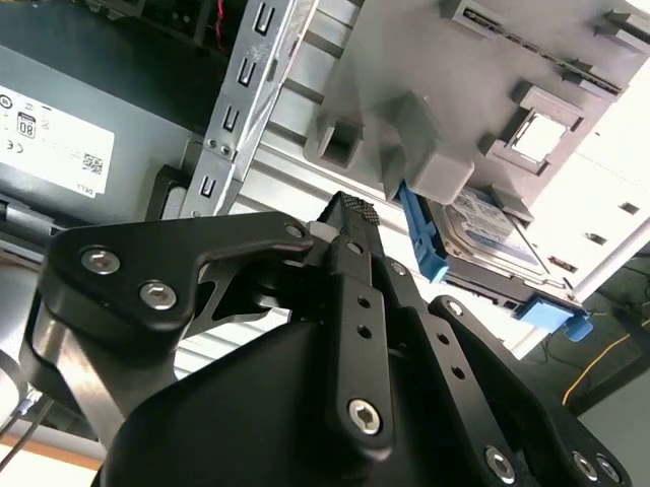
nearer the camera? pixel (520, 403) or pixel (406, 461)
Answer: pixel (406, 461)
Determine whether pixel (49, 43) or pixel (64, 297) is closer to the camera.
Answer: pixel (64, 297)
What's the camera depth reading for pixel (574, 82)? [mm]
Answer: 303 mm
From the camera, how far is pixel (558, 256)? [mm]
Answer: 418 mm
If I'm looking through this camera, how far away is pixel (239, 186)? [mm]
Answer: 373 mm
